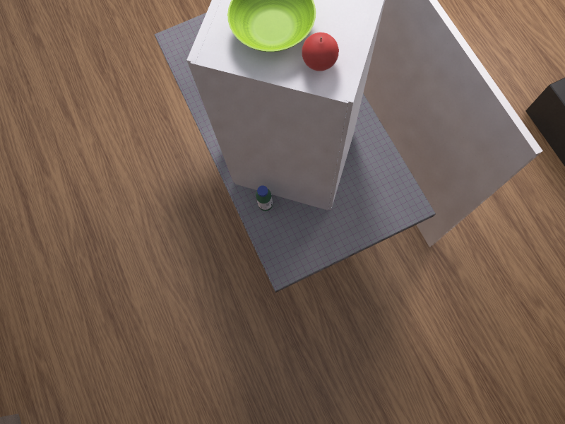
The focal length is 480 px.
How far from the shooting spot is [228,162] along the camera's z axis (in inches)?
52.83

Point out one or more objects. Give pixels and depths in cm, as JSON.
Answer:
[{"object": "bowl", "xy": [271, 22], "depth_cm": 90.4}, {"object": "bottle", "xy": [264, 198], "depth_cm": 138.4}]

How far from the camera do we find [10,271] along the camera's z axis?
90.49 inches

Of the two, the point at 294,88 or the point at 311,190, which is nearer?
the point at 294,88

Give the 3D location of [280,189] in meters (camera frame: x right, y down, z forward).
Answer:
(-0.005, -0.066, 1.424)

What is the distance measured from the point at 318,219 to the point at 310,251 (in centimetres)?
10.4

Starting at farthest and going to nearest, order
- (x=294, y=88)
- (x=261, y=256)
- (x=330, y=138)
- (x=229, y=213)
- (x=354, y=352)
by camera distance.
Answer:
1. (x=229, y=213)
2. (x=354, y=352)
3. (x=261, y=256)
4. (x=330, y=138)
5. (x=294, y=88)

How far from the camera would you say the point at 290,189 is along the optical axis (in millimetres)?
1391

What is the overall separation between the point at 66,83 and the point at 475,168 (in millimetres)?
2127

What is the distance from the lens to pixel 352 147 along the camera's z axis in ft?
5.021

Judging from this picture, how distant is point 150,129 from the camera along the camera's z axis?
2.490 meters

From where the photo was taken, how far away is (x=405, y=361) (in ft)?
6.947

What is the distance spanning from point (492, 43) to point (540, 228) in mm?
1021

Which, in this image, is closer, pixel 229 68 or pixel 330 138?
pixel 229 68

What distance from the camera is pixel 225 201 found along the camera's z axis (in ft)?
7.748

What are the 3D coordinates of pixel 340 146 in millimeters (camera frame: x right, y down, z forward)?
(123, -139, 1032)

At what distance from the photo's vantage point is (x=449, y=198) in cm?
183.0

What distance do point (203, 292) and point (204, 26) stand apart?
1525 mm
